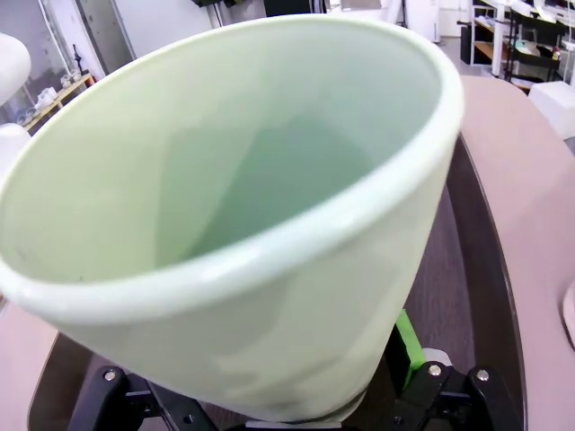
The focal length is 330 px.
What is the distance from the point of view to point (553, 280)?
0.540 feet

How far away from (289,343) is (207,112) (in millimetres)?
89

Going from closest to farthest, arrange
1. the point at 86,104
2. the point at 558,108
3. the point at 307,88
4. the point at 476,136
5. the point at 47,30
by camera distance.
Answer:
the point at 86,104, the point at 307,88, the point at 476,136, the point at 558,108, the point at 47,30

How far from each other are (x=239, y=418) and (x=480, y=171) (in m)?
0.255

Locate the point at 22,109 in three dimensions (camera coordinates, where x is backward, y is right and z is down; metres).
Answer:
(-1.935, -2.249, -0.954)

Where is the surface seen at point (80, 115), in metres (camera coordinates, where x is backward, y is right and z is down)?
(-0.082, -0.065, -0.033)

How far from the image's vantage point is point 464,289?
17.4cm

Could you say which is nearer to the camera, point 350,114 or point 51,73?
point 350,114

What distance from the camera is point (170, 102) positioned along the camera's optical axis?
10.4 cm

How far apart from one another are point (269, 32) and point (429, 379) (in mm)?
122

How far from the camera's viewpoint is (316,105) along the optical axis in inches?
4.18

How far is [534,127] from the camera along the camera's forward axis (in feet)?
0.900

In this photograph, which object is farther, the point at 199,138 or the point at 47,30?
the point at 47,30

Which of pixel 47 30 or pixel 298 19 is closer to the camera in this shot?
pixel 298 19

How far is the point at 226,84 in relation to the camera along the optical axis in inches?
4.22

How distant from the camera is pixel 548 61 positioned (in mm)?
1537

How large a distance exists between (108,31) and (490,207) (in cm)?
509.0

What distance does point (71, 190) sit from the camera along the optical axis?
0.081 m

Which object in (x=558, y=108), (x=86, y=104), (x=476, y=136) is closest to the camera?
(x=86, y=104)

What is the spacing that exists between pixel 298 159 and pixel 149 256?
0.066 metres

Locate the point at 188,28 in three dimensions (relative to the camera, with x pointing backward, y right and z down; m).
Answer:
(-3.236, -1.220, -2.296)

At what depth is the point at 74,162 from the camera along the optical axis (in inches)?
3.24

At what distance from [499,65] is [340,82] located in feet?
8.583
